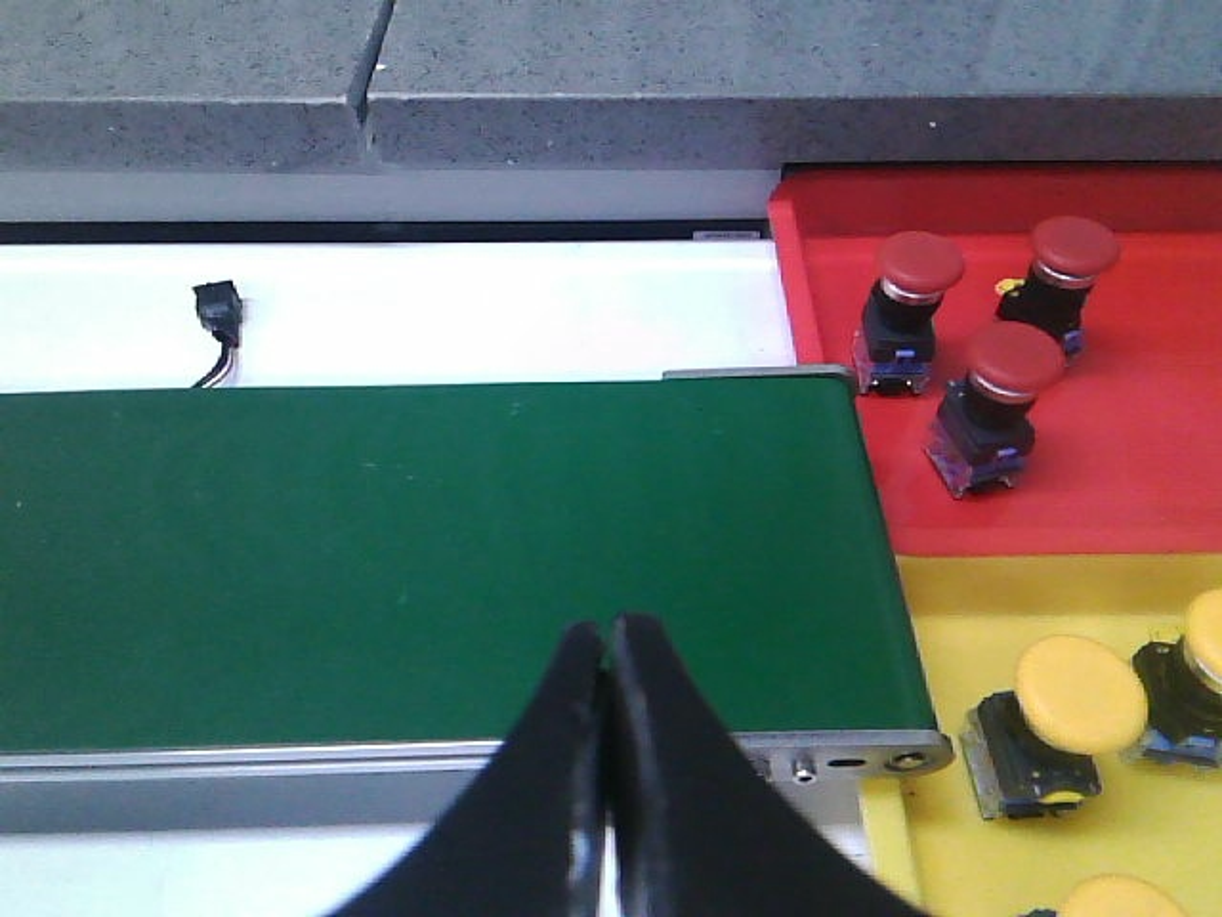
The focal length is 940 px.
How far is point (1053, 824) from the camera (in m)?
0.334
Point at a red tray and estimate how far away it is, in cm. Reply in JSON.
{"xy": [1121, 478], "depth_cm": 42.8}
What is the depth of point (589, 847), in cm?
6.9
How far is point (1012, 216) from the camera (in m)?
0.529
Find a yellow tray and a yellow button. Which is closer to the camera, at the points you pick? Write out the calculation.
Yellow tray: pixel (961, 864), depth: about 32.6 cm
Yellow button: pixel (1079, 696), depth: about 28.5 cm
Depths: 28.5 < 32.6
Answer: yellow button
